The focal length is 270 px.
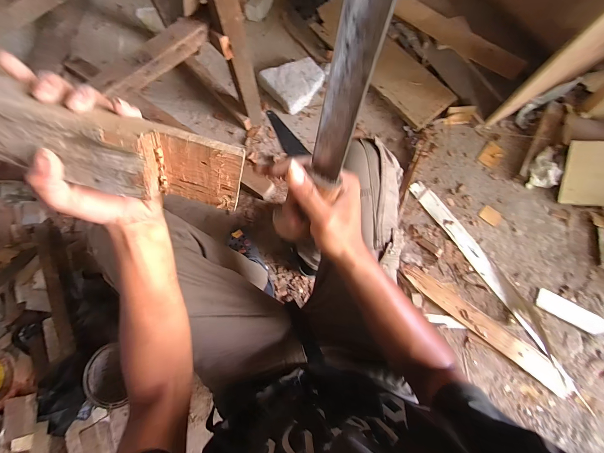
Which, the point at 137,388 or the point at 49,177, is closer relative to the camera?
the point at 49,177

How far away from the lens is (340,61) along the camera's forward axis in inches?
7.23

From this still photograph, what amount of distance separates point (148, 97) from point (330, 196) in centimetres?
107.6

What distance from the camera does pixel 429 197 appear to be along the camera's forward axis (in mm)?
923

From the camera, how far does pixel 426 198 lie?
923 millimetres

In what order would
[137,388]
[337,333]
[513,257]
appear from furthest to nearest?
[513,257] > [337,333] > [137,388]

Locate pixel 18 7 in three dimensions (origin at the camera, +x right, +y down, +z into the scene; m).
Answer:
(-0.696, -0.537, 0.653)

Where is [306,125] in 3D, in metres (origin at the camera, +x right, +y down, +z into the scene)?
(0.019, -0.380, 1.002)

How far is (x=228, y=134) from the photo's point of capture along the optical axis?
3.256ft

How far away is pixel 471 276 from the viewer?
2.824ft

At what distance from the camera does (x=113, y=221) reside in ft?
0.89

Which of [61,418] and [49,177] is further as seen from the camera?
[61,418]

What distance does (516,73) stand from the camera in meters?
0.86

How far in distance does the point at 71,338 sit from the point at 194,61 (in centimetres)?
104.3

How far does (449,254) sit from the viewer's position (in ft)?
2.89

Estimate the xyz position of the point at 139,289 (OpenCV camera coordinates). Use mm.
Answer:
(-186, 72, 305)

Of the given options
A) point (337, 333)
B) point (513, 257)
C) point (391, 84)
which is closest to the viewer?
point (337, 333)

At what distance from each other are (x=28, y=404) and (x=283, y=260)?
81.7cm

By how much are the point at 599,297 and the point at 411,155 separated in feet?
2.40

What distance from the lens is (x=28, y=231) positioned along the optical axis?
2.866 ft

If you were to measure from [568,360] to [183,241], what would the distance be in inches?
44.99

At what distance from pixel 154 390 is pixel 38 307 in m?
0.83

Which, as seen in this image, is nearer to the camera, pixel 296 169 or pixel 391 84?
pixel 296 169
